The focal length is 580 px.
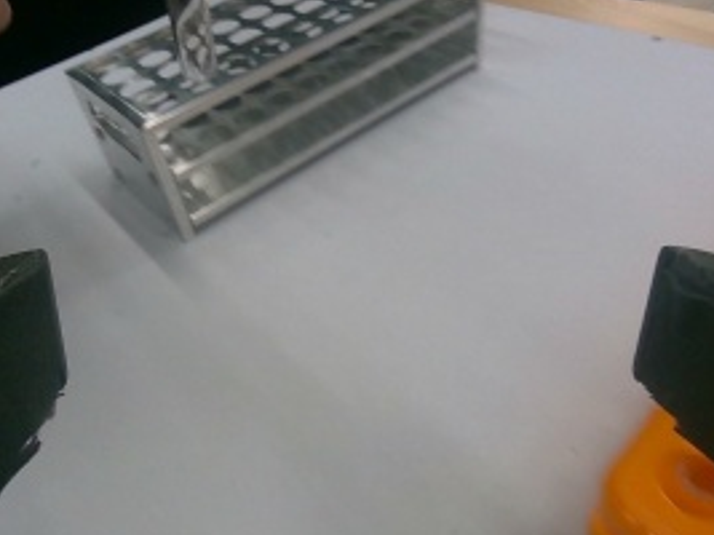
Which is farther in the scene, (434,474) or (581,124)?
(581,124)

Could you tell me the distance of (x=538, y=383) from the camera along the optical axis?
0.23m

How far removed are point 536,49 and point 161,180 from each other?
288mm

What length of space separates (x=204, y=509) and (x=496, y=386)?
121 millimetres

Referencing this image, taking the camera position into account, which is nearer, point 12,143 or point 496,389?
point 496,389

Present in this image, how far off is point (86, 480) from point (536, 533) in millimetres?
167

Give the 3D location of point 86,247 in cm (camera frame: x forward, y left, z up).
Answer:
(32.1, 15.5, 1.2)

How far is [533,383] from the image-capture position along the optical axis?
235 mm

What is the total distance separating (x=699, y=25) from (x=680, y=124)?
18.2cm

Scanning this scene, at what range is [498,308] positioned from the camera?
262mm

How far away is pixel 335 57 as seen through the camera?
34.2cm

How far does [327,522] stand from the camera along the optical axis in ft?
0.66

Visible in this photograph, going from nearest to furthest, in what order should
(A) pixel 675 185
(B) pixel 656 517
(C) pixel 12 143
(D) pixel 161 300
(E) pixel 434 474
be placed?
(B) pixel 656 517, (E) pixel 434 474, (D) pixel 161 300, (A) pixel 675 185, (C) pixel 12 143

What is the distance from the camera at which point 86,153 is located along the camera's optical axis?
392 millimetres

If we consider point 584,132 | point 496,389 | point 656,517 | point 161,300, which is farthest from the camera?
point 584,132

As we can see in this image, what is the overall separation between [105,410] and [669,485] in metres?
0.21

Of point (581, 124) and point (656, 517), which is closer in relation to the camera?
point (656, 517)

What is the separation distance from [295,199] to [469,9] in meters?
0.17

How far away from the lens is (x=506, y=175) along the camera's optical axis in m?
0.33

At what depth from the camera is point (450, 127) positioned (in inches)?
14.47

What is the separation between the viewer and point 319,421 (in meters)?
0.23

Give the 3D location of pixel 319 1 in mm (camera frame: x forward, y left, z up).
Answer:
(345, 23, 158)

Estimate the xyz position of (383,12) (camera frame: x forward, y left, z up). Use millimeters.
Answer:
(331, -14, 144)
